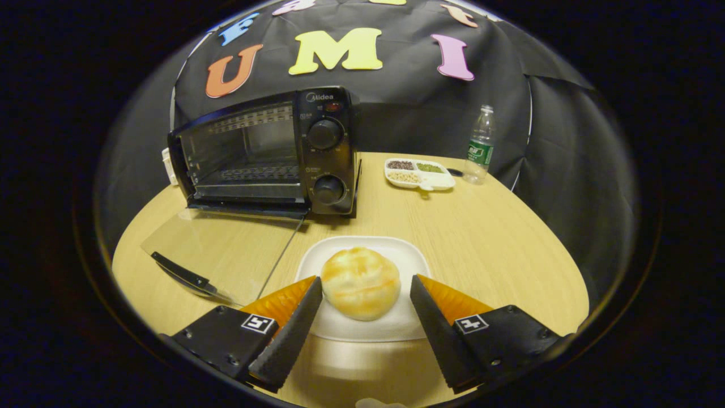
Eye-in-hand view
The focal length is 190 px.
> What's the distance from my viewpoint to the bun near (360, 282)?
A. 0.185 m B. 0.132 m C. 0.094 m D. 0.260 m
B
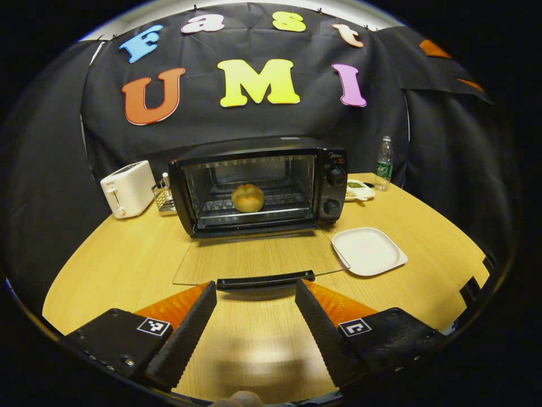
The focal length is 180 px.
> What's the distance from my viewpoint to the black handle near (265, 280)?
A. 0.214 m B. 0.496 m C. 0.326 m D. 0.141 m
A
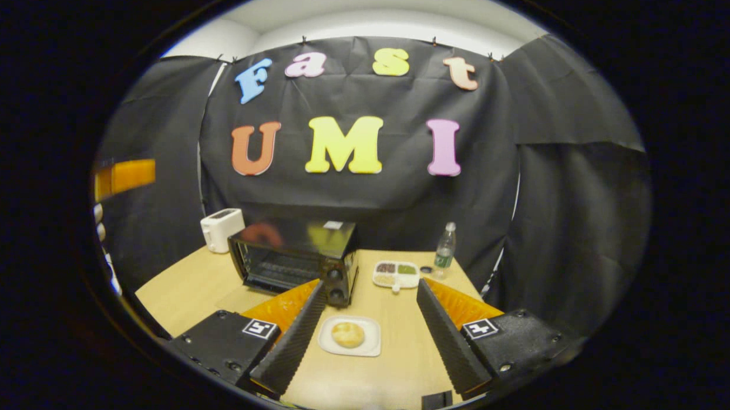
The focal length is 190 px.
> What's the distance from my viewpoint to the surface at (363, 211)?
A. 0.479 m B. 0.845 m
B
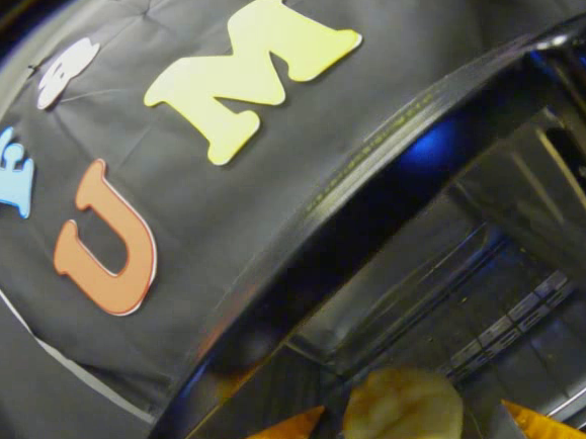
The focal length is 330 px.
> What's the distance from my viewpoint to the surface at (307, 117)?
A. 0.519 m B. 0.187 m C. 0.312 m
A
